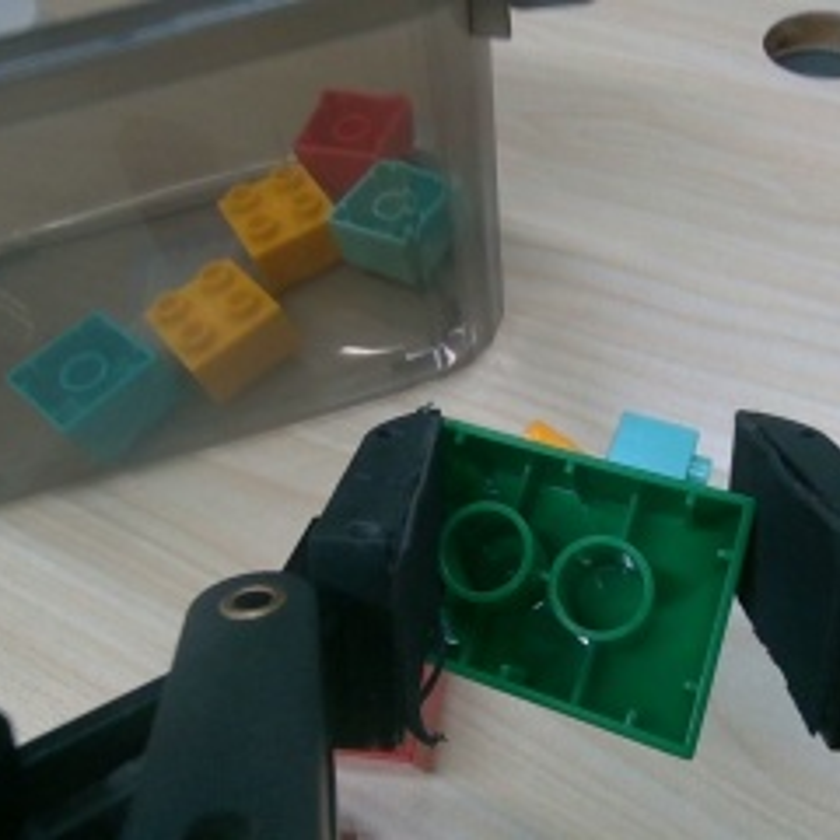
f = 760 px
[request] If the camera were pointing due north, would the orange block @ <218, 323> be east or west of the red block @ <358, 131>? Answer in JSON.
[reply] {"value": "west"}
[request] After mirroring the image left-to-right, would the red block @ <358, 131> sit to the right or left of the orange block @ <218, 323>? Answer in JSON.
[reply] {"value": "left"}
